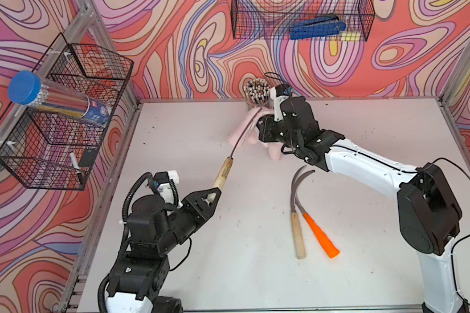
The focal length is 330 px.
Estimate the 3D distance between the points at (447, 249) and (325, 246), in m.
0.366
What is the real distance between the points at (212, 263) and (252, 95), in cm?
49.3
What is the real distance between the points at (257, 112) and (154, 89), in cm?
54.2
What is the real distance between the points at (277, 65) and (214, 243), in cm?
62.5
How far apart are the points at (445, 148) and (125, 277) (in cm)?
100.7
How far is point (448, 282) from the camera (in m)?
0.595
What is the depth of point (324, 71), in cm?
117.5
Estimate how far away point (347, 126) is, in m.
1.139
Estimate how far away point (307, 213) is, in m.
0.935
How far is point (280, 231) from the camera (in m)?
0.899
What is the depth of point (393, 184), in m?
0.547
